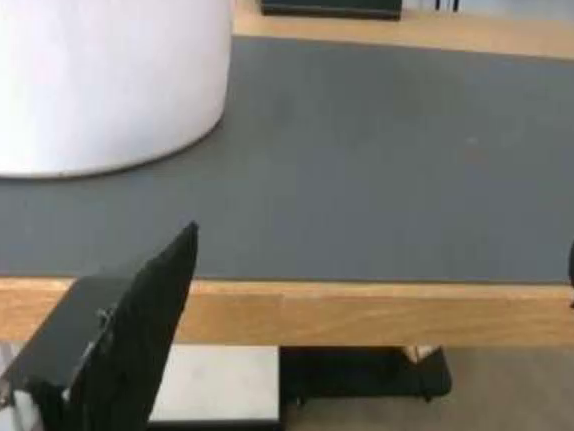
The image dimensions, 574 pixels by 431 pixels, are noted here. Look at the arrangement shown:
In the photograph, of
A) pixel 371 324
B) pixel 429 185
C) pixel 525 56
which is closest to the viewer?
pixel 371 324

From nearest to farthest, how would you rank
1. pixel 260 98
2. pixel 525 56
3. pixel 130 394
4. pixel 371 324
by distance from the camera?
pixel 130 394 → pixel 371 324 → pixel 260 98 → pixel 525 56

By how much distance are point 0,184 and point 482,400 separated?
1235mm

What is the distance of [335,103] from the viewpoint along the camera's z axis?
1.359ft

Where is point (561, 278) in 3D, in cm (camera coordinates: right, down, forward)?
(14.4, 2.4, 24.1)

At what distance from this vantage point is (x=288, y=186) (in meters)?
0.303

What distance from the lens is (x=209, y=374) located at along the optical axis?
112.9 cm

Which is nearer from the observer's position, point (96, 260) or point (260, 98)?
point (96, 260)

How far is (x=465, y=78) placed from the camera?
1.593ft

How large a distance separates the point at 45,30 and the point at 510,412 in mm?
1280

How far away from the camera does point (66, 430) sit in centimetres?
8.2

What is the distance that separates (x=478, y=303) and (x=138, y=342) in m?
0.180

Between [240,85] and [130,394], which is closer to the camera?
[130,394]

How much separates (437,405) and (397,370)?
4.92 inches

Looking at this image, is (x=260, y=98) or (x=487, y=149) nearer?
(x=487, y=149)

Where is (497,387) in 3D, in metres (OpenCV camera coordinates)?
(0.585, 0.358, 1.286)

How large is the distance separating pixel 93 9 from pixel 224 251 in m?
0.110

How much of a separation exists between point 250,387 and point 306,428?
0.170 metres

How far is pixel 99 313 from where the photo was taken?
96 mm

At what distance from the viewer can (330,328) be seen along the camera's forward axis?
23.8 cm

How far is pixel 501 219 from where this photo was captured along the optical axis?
0.922ft

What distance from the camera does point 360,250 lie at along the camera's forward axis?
0.841 ft

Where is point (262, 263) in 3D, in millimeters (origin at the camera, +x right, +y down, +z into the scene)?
(-12, 18, 245)
